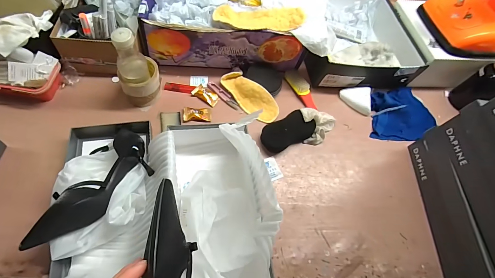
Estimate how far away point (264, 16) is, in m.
0.59
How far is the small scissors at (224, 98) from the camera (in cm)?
66.9
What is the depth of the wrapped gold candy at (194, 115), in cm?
62.7
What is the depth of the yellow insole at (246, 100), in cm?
65.4
